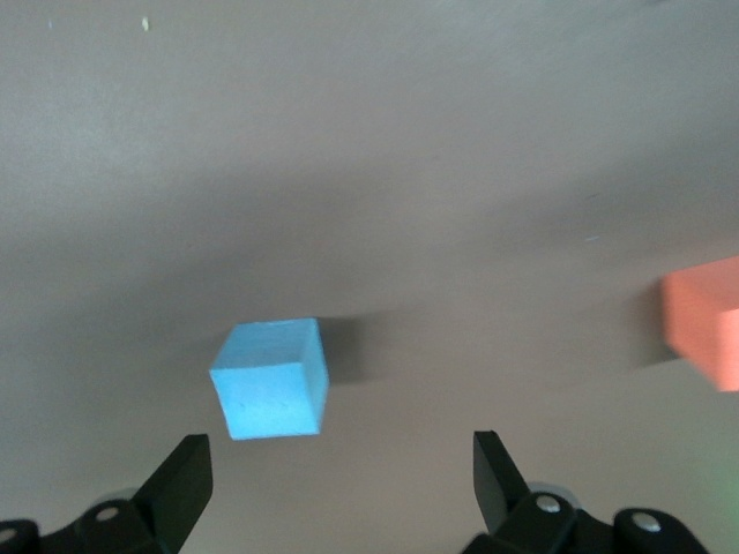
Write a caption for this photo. A blue block and an orange block lie on a grey surface in front of a black gripper.
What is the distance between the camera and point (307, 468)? 391 millimeters
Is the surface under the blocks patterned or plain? plain, with a few small specks
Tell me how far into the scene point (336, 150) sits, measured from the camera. 283 millimeters
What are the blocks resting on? They are on a plain, smooth grey surface.
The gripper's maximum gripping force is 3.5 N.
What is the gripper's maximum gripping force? 3.5 N
